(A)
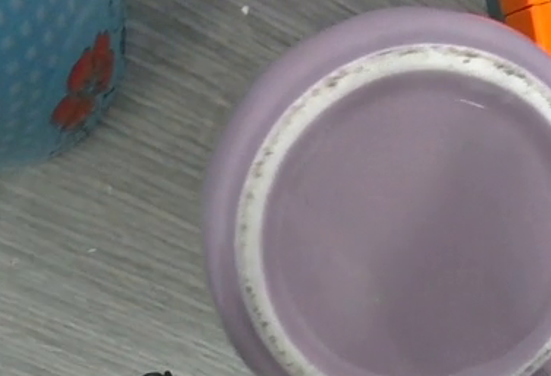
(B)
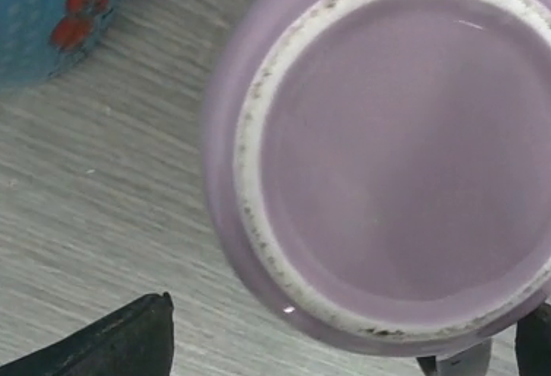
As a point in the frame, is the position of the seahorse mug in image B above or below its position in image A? above
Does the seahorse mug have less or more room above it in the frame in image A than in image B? more
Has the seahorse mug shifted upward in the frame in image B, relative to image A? yes
